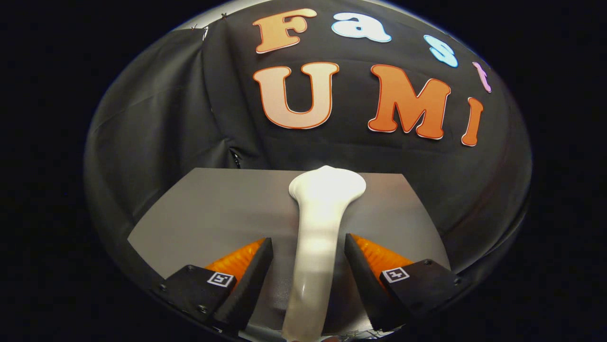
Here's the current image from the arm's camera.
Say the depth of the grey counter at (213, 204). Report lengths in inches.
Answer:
The camera is 9.0 in from the grey counter at (213, 204).
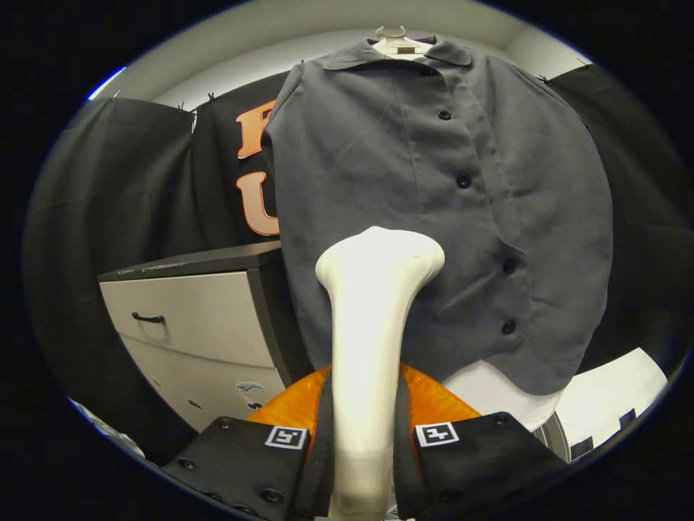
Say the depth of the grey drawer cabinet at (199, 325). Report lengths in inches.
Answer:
The camera is 11.3 in from the grey drawer cabinet at (199, 325).
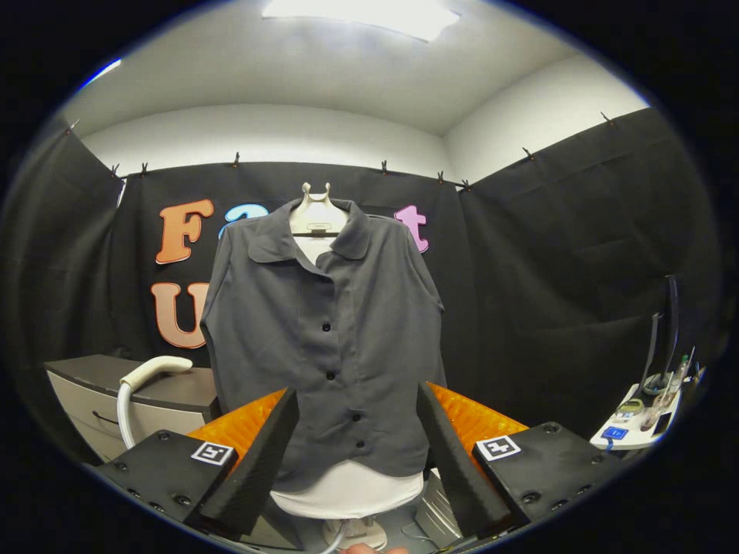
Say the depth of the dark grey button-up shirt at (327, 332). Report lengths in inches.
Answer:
The camera is 16.5 in from the dark grey button-up shirt at (327, 332).
